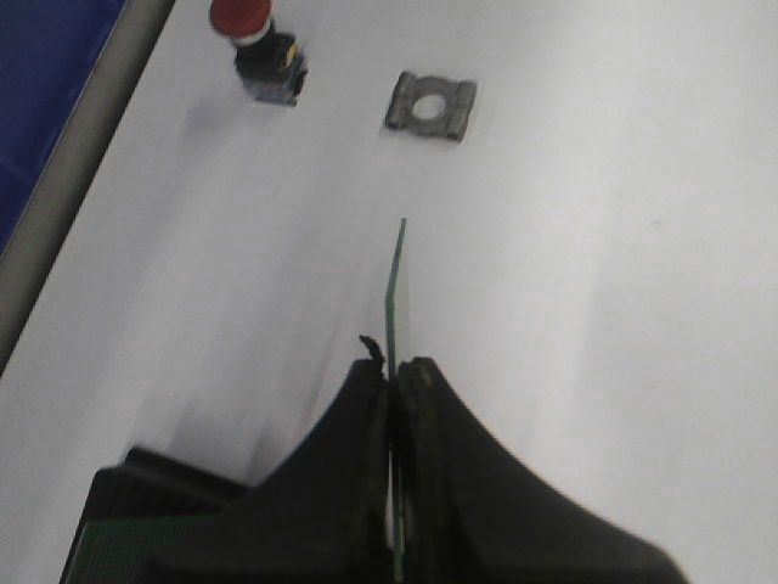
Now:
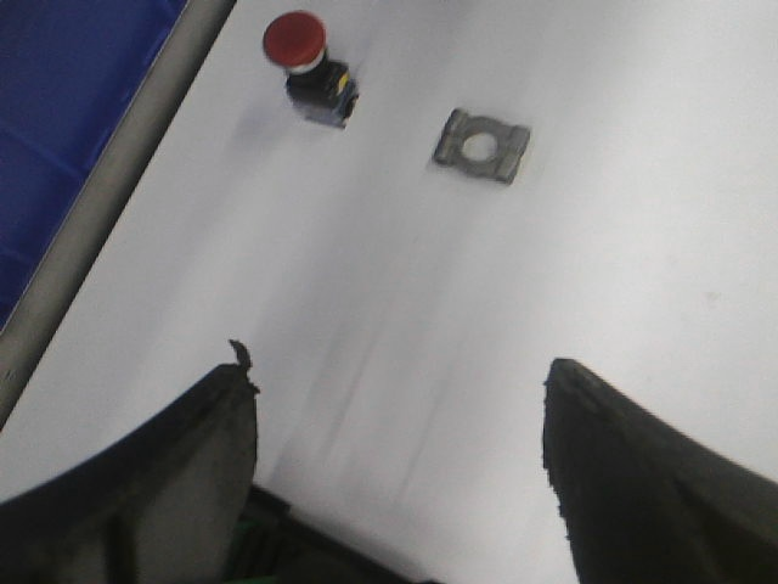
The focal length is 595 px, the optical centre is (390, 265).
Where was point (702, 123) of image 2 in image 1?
[637, 62]
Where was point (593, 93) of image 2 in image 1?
[532, 46]
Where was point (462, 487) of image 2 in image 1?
hidden
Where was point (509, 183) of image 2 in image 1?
[460, 139]
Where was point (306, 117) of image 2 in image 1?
[257, 98]
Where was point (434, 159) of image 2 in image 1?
[386, 124]
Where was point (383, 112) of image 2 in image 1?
[332, 86]
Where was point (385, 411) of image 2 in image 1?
hidden
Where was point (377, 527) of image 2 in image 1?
hidden
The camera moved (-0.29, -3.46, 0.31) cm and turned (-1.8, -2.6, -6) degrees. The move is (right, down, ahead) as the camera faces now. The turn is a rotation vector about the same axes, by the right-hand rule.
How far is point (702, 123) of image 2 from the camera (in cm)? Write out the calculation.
Same point in image 1: (637, 62)
Lens distortion: small
Corrected for the turn = (637, 62) rotated by (1.8, 2.6, 6) degrees = (694, 66)
Shift in y = 66 − 123 = -57 px
Pixels from centre = 66 − 265 = -199 px
Depth = (focal length × move down − pixels from centre × move ahead) / shift = (595 × (-3.46) − (-199) × 0.31) / (-57) = (-2058.7 − (-61.69)) / (-57) = -1997.01 / (-57) = 35.0 cm
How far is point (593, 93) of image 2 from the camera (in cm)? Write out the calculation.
Same point in image 1: (532, 46)
Lens distortion: small
Corrected for the turn = (532, 46) rotated by (1.8, 2.6, 6) degrees = (586, 40)
Shift in y = 40 − 93 = -53 px
Pixels from centre = 40 − 265 = -225 px
Depth = (focal length × move down − pixels from centre × move ahead) / shift = (595 × (-3.46) − (-225) × 0.31) / (-53) = (-2058.7 − (-69.75)) / (-53) = -1988.95 / (-53) = 37.5 cm
